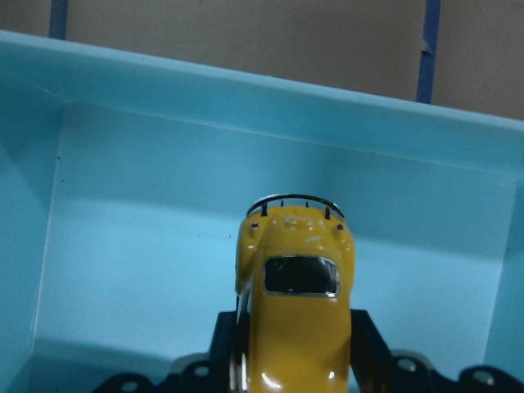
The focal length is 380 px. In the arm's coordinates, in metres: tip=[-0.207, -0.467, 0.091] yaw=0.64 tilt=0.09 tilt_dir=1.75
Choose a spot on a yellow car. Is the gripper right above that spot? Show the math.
Yellow car: pixel (295, 251)
Spot straight below the gripper: (292, 336)
Offset right in the image ≈ -0.001 m
Offset up in the image ≈ 0.039 m
Image right, in the arm's axes = (cos(yaw), sin(yaw)) = (cos(0.64), sin(0.64)) = (0.802, 0.597)
Image up, in the arm's axes = (-sin(yaw), cos(yaw)) = (-0.597, 0.802)
Move = offset right × image right + offset up × image up = -0.001 × (0.802, 0.597) + 0.039 × (-0.597, 0.802) = (-0.024, 0.031) m
Goal = tip + move = (-0.207, -0.467) + (-0.024, 0.031) = (-0.231, -0.436) m
Distance to move = √((-0.024)² + 0.031²) = 0.039 m
Lined up (within 0.02 m)? 0.039 ≥ 0.02, so no
